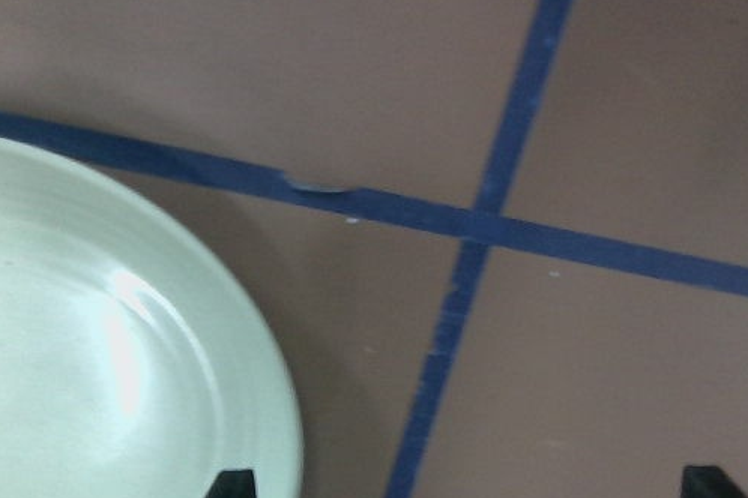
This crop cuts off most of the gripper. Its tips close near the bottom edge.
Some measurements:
Along where the gripper points, the separation between its tips and the pale mint plate near (105, 371) is 7 cm.
The side of the gripper that the pale mint plate near (105, 371) is on is the left.
